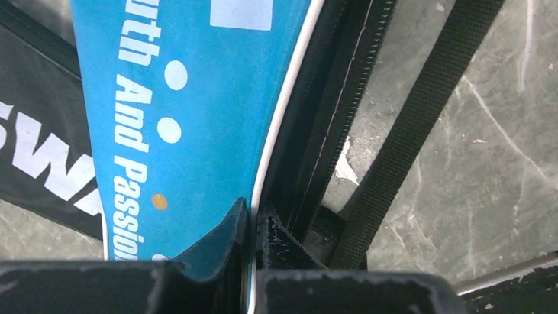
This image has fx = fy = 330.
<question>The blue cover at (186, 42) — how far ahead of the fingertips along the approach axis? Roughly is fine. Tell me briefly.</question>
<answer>39 mm forward.</answer>
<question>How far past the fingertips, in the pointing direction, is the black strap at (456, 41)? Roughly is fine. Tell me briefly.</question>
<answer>The black strap at (456, 41): 70 mm.</answer>
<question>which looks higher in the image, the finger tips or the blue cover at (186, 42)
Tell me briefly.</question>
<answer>In the image, the blue cover at (186, 42) appears higher than the finger tips.</answer>
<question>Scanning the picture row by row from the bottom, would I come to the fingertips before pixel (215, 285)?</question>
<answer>No.</answer>
